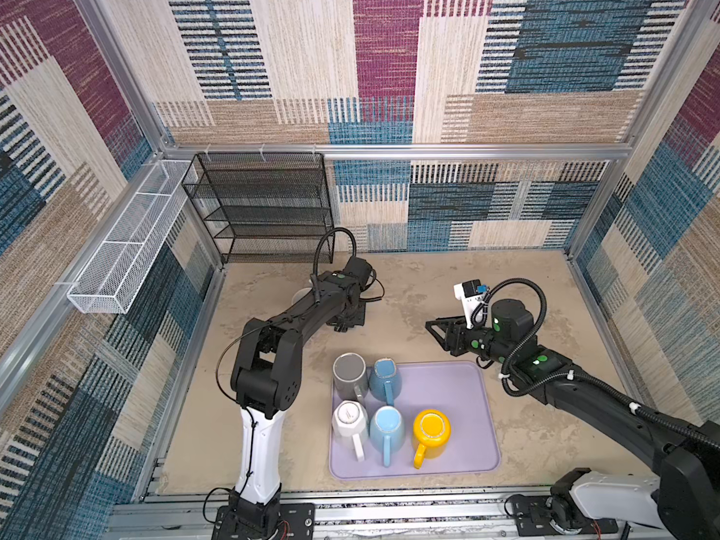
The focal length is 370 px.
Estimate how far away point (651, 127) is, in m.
0.905
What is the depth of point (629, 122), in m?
0.931
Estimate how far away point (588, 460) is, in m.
0.827
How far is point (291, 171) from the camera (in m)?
1.028
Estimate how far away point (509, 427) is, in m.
0.872
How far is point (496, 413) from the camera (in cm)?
89.3
